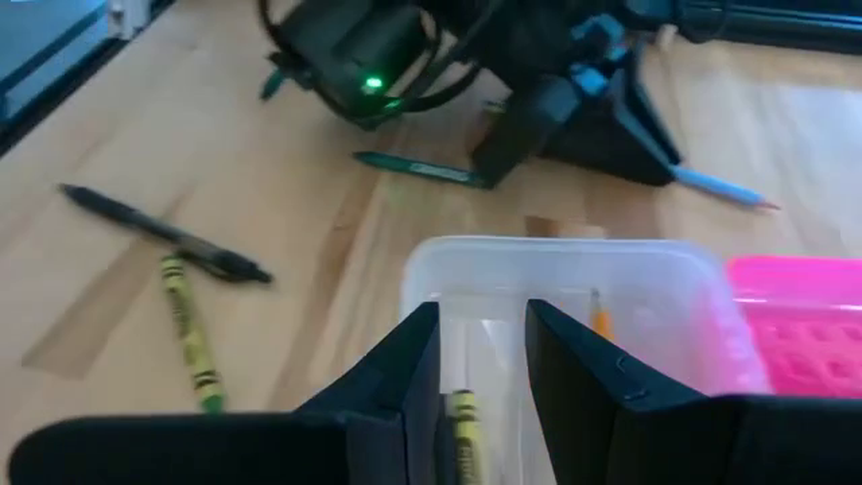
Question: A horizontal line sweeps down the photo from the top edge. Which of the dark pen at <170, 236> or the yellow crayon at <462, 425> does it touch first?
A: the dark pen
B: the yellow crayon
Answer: A

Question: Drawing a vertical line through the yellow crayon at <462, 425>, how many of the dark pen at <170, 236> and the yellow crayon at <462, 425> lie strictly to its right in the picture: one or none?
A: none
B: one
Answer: A

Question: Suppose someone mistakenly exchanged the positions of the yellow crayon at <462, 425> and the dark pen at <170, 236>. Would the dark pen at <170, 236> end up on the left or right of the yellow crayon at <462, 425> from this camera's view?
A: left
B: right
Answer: B

